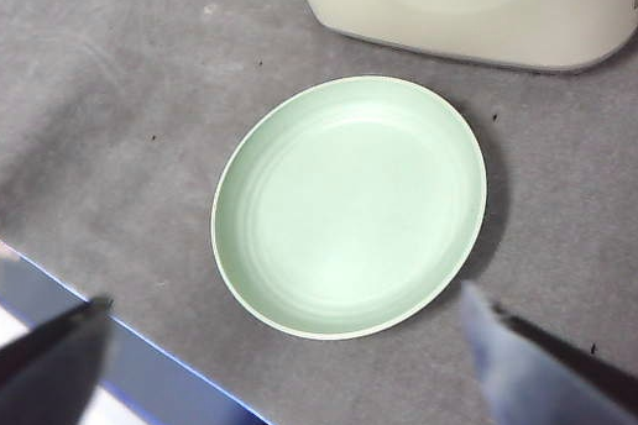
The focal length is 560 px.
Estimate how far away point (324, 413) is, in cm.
35.4
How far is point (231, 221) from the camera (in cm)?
42.4
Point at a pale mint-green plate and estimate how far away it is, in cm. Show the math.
Pixel: (350, 197)
Opposite edges: (247, 309), (450, 106)
Size in the image = sqrt((450 - 247)**2 + (309 - 106)**2) = 287 px
Actual size ~ 19.8 cm
Depth = focal length * actual size / size in the image = 560 * 19.8 / 287 = 38.6 cm
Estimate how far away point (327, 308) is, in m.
0.38
